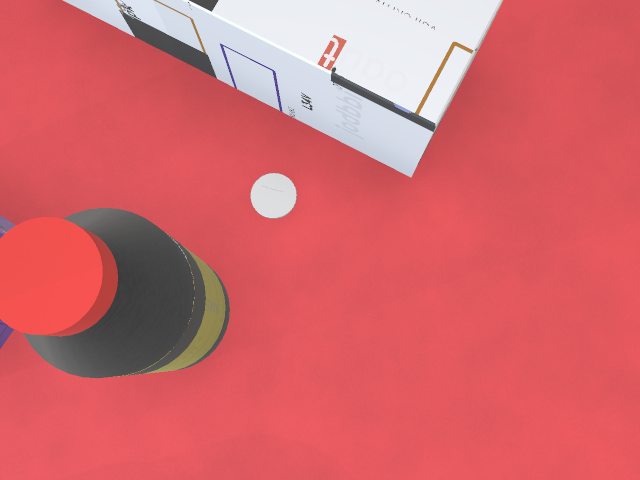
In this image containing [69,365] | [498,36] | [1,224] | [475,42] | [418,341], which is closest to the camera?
[69,365]

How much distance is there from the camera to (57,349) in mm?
199

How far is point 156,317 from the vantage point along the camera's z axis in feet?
0.677

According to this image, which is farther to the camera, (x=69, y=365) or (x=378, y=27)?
(x=378, y=27)

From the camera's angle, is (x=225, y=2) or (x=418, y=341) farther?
(x=418, y=341)

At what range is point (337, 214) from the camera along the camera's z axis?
0.325 meters

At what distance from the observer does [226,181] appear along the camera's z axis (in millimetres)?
328

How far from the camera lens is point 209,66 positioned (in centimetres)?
32.1

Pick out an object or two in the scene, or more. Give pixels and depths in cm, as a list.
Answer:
- coin (273, 195): 32.5 cm

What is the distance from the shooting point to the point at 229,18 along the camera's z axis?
10.20 inches

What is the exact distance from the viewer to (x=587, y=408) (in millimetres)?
309

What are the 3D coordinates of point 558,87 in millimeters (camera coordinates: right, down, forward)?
(116, -74, 335)

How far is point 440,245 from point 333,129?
7.4 cm

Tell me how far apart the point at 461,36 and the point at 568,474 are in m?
0.195

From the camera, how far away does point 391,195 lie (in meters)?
0.326

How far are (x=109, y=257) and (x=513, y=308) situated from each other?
200 mm

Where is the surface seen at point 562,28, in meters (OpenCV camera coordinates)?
(0.120, -0.105, 0.340)

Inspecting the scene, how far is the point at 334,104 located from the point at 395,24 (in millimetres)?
42
